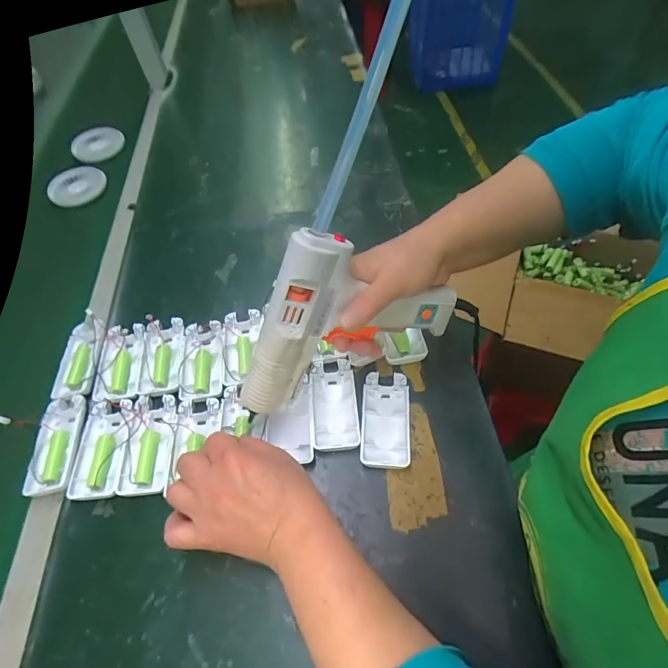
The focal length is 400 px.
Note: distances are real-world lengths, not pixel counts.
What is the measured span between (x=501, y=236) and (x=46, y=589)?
489mm

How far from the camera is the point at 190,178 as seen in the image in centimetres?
69.0

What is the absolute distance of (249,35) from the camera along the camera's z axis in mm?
997

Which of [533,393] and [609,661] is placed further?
[533,393]

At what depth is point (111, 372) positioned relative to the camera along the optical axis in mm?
449

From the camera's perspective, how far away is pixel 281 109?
1.05 m

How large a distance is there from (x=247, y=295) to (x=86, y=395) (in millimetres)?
216

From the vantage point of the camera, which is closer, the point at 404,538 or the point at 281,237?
the point at 404,538

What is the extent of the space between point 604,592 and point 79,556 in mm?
393

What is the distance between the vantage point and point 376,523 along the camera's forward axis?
35.3 centimetres

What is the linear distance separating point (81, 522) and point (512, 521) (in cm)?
38.1

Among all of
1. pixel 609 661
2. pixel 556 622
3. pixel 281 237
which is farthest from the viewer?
pixel 281 237

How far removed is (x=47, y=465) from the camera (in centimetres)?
38.8

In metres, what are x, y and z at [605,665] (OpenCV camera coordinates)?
(0.129, 0.157, 0.192)

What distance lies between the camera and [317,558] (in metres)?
0.27

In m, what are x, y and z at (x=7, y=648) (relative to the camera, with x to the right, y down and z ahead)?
(-0.258, 0.248, 0.319)

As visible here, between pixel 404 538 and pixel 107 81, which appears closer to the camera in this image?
pixel 404 538

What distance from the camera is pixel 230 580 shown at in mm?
338

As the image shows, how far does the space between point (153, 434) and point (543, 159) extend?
440 mm

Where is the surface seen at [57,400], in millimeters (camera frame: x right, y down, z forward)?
(-293, 71, 429)

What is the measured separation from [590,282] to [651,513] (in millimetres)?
588

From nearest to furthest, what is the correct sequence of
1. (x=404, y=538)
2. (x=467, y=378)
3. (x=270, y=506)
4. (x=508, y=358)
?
(x=270, y=506)
(x=404, y=538)
(x=467, y=378)
(x=508, y=358)

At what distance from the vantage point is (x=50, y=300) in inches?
28.80
